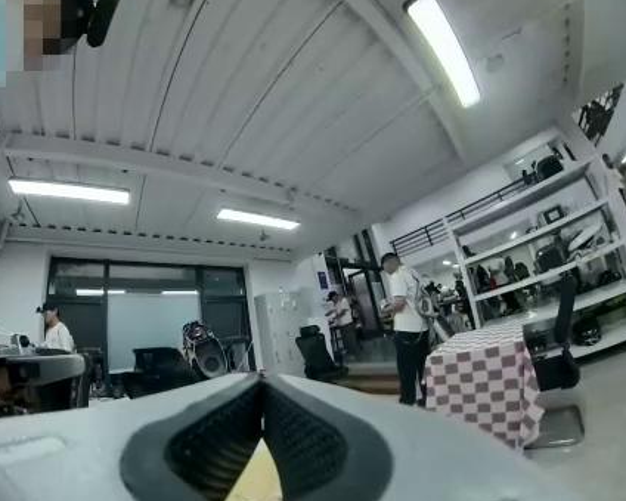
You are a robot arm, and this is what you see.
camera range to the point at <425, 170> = 3.4 metres
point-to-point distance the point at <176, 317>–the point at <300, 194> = 3.0 metres
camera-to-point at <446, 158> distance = 3.2 metres
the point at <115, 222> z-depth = 2.5 metres
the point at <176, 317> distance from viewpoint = 3.4 metres
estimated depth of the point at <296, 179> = 2.9 metres
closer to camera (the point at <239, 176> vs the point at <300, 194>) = the point at <239, 176>
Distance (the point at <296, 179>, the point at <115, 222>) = 2.7 metres
